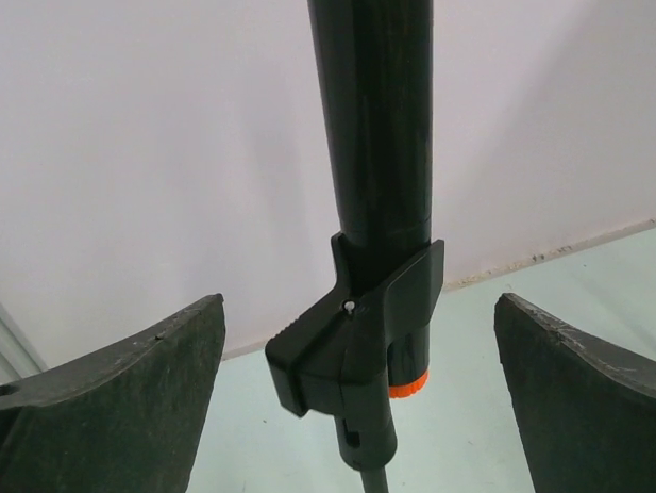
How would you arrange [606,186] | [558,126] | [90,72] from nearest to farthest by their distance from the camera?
[90,72]
[558,126]
[606,186]

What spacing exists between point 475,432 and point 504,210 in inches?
11.56

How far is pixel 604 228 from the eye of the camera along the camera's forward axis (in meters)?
0.66

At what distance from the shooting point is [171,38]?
408 millimetres

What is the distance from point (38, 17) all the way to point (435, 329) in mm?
495

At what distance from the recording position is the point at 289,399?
0.15m

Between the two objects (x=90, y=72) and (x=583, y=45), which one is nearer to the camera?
(x=90, y=72)

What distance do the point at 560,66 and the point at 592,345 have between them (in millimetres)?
517

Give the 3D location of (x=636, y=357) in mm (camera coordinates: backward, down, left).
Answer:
(-88, 23, -63)

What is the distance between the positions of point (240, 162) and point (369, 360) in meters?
0.38

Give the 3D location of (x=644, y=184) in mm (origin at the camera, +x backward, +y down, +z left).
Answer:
(-636, -91, -468)

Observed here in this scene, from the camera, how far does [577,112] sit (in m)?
0.54

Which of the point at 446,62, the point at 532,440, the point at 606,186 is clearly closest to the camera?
the point at 532,440

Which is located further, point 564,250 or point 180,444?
point 564,250

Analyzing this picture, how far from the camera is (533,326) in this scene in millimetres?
112

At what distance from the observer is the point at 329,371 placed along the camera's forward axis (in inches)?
5.46

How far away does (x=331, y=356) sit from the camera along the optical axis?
143 millimetres

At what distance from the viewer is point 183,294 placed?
1.791ft

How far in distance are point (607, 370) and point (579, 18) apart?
0.54 metres

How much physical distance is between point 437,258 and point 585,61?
0.47m

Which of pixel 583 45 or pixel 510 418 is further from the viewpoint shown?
pixel 583 45

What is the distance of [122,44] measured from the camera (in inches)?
15.82

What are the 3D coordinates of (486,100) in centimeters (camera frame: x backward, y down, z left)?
(-50.6, -16.5, -18.0)
